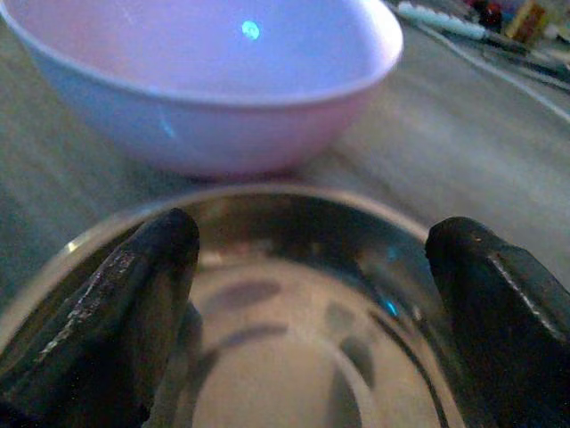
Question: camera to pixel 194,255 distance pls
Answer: 94 mm

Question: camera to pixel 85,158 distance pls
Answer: 149 mm

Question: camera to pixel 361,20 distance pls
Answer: 166 mm

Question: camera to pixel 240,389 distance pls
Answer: 99 mm

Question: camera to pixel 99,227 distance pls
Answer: 123 mm

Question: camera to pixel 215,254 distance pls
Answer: 122 mm

